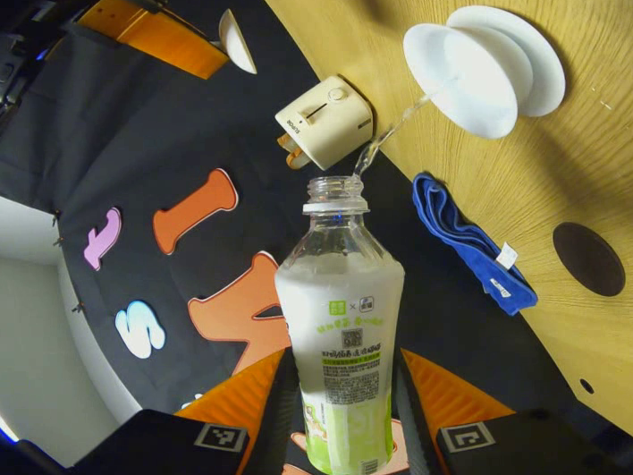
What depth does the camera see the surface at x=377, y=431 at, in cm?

11.1 cm.

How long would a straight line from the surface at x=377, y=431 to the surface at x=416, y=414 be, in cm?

5.2 cm.

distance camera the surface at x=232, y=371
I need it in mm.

583 mm.

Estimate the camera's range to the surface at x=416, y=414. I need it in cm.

7.9 cm.

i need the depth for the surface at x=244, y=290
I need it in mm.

591 mm.

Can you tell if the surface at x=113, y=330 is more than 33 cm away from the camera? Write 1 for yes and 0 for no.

1

